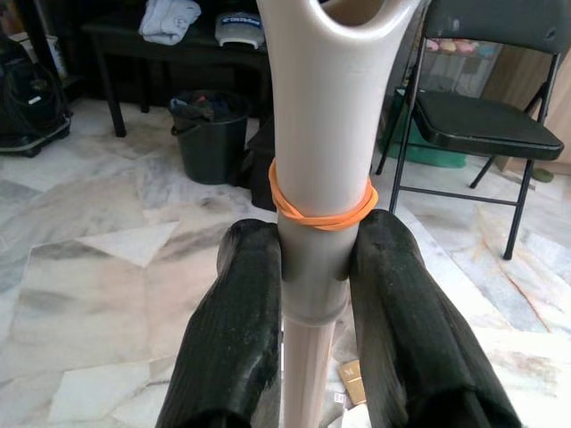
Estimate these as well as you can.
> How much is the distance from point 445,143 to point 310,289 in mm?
972
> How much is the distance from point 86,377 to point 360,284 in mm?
899
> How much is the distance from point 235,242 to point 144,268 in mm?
1001
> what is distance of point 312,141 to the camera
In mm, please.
69
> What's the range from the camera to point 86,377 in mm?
779
